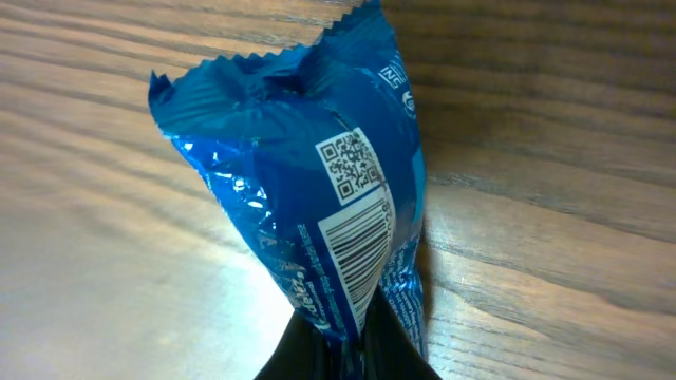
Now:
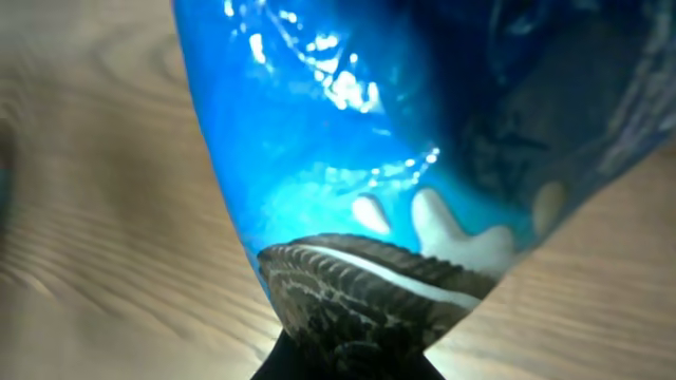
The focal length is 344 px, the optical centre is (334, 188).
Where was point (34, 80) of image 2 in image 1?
out of view
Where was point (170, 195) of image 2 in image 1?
out of view
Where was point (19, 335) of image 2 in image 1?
out of view
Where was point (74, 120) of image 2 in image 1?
out of view
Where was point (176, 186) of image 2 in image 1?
out of view
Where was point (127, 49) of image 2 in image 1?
out of view
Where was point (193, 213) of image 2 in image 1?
out of view
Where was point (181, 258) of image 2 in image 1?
out of view
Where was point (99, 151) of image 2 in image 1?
out of view
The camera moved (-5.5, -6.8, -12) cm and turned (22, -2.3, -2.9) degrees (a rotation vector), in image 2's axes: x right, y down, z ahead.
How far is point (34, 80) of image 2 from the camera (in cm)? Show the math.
Same point in image 1: out of view, so can't triangulate
Depth ≈ 37.7 cm
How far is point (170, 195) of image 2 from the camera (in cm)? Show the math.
Same point in image 1: out of view, so can't triangulate
Depth ≈ 31.0 cm
